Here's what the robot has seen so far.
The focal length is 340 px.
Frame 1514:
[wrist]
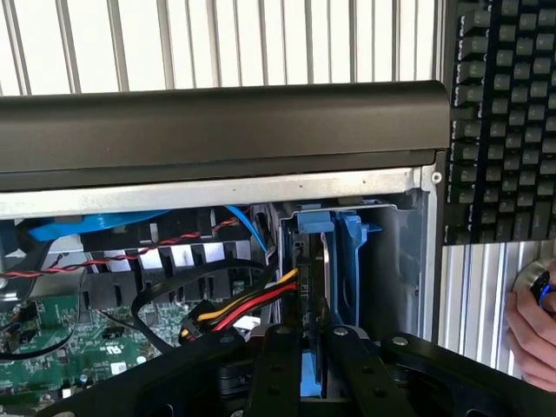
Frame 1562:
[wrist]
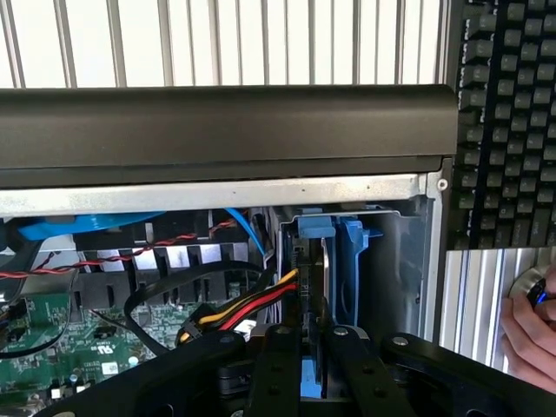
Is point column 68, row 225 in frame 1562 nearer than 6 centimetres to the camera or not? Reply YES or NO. NO
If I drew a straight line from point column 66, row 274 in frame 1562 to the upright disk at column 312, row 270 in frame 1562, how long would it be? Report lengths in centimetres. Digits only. 24.3
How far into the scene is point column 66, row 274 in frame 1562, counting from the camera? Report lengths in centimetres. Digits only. 30.0
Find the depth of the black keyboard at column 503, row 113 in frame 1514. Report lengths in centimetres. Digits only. 29.0
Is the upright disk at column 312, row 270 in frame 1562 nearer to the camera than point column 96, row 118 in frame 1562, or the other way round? point column 96, row 118 in frame 1562
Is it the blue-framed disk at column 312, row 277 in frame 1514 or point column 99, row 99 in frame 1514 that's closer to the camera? point column 99, row 99 in frame 1514
